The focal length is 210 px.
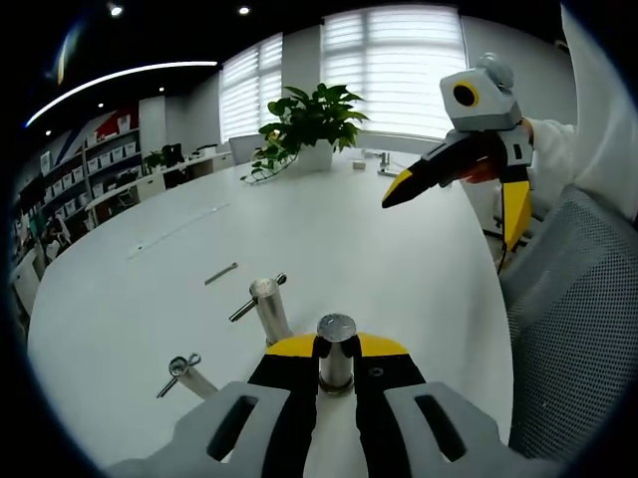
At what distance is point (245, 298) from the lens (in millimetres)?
209

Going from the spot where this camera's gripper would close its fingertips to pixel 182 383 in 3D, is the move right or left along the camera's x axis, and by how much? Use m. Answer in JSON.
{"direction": "left", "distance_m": 0.084}

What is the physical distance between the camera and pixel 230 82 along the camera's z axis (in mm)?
2709

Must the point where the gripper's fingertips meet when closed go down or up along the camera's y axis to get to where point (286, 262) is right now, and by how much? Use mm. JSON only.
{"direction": "up", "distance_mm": 33}

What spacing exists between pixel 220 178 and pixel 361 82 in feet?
6.891

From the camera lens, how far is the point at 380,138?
2.132 metres

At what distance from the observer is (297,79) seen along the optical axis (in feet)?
7.105

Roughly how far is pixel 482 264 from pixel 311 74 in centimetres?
288.9

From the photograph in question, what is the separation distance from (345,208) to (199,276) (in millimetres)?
304

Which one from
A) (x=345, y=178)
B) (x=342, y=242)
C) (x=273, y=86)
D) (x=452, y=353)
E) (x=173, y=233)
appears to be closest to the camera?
(x=452, y=353)

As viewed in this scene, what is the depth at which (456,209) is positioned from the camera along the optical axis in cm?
44.8

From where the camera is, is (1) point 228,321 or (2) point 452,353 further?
(1) point 228,321

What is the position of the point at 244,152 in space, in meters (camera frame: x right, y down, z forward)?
(-0.683, -0.699, 1.429)

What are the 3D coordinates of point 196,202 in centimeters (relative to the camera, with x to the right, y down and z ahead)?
(-40.0, -11.8, 52.0)

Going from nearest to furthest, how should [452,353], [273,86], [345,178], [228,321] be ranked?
[452,353] → [228,321] → [345,178] → [273,86]

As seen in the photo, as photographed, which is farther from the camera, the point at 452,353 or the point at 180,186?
the point at 180,186

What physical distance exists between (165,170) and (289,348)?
3080 millimetres

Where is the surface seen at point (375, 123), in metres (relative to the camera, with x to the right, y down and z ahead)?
(0.483, -1.351, 2.089)

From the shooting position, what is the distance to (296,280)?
0.237m

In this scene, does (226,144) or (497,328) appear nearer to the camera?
(497,328)

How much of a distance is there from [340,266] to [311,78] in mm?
2825

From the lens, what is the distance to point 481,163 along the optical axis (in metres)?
0.185

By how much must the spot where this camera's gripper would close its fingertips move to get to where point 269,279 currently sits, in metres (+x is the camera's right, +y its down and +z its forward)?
(-0.047, -0.034, 0.023)

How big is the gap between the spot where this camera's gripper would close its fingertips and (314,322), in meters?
0.073

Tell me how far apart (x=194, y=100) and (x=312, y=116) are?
501.5 centimetres

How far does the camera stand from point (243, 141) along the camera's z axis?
141.4 cm

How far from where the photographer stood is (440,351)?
0.487 feet
